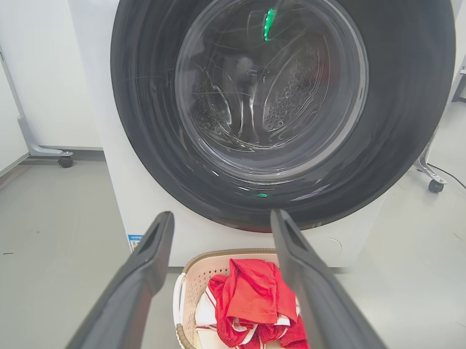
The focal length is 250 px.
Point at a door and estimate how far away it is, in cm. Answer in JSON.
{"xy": [148, 123], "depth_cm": 38.8}
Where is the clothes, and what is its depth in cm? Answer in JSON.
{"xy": [253, 296], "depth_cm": 42.1}
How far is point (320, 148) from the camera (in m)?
0.43
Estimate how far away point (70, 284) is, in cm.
56.6
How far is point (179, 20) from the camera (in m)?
0.34
